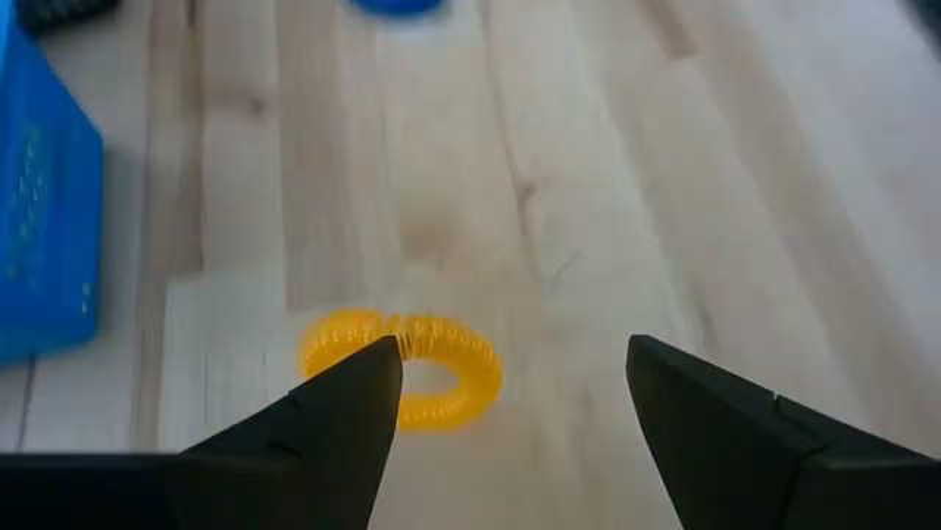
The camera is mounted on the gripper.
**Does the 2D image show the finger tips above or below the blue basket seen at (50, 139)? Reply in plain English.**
In the 2D image, the finger tips are below the blue basket seen at (50, 139).

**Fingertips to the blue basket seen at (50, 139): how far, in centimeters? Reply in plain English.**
I estimate 16.8 cm.

